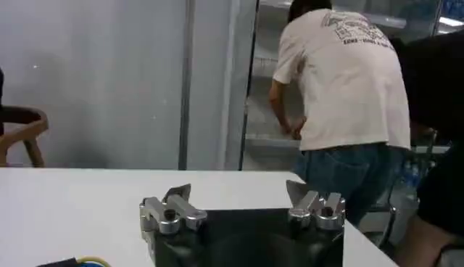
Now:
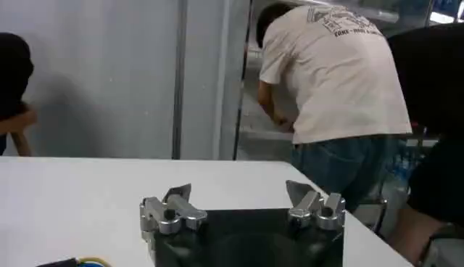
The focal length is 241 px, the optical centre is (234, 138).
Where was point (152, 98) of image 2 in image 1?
[159, 105]
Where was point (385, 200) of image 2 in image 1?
[394, 208]
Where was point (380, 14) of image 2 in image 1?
[387, 20]
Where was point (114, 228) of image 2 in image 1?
[120, 240]
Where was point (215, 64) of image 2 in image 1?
[221, 71]
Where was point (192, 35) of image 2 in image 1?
[198, 43]
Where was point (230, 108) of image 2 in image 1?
[236, 115]
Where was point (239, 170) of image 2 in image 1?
[244, 180]
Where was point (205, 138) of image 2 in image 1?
[212, 144]
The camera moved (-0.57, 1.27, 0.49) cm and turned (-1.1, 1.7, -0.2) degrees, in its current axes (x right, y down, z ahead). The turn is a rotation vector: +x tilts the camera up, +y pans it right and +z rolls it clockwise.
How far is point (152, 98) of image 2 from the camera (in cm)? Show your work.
Match in image 1: (159, 105)
Lens distortion: small
Corrected for the turn = (159, 105) rotated by (1.1, -1.7, 0.2) degrees = (151, 100)
Shift in y = 100 - 98 = 2 px, too small to triangulate
Estimated depth ≈ 174.3 cm
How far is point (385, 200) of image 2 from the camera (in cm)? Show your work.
Match in image 1: (394, 208)
Lens distortion: small
Corrected for the turn = (394, 208) rotated by (1.1, -1.7, 0.2) degrees = (383, 202)
Shift in x = 383 - 385 = -2 px, too small to triangulate
Estimated depth ≈ 140.0 cm
